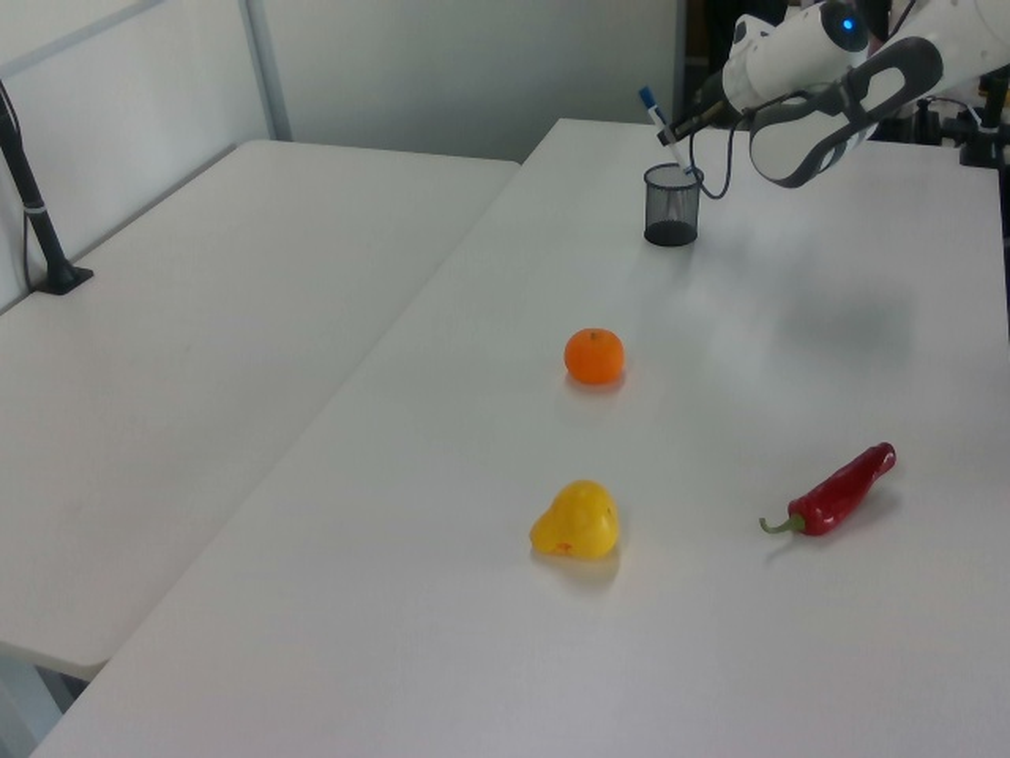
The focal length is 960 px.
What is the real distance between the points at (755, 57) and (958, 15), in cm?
28.5
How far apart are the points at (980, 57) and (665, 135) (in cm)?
50.8
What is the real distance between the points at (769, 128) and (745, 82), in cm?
12.1
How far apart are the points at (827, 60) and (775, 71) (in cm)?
6.9
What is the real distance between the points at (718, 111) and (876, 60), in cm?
29.8
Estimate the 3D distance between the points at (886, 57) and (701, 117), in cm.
34.1
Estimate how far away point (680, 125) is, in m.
1.336
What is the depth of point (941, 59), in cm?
98.5
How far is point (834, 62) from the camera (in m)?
1.131
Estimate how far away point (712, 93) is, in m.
1.290
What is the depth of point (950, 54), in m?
0.980
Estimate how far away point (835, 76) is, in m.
1.151
